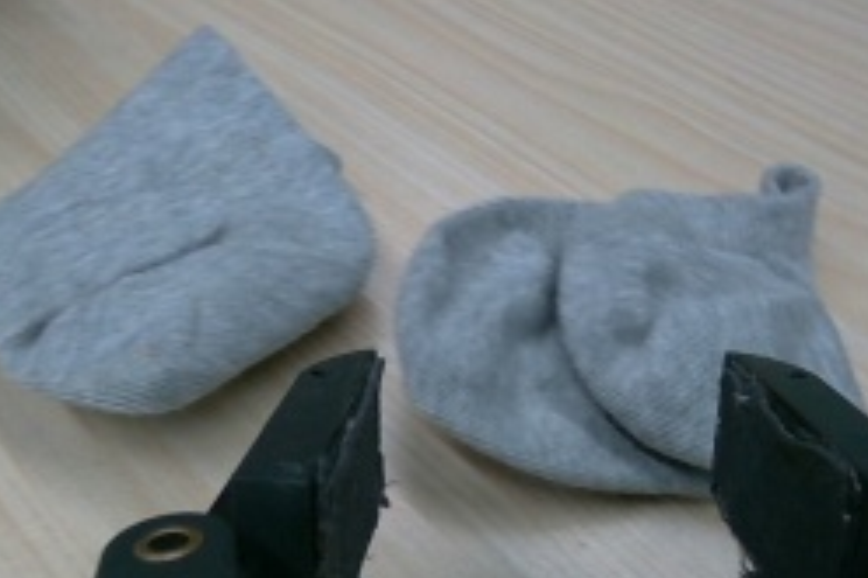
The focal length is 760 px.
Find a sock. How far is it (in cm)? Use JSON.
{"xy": [176, 250], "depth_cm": 15.5}
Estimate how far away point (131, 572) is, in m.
0.06
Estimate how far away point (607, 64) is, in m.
0.23
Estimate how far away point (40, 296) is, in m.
0.15
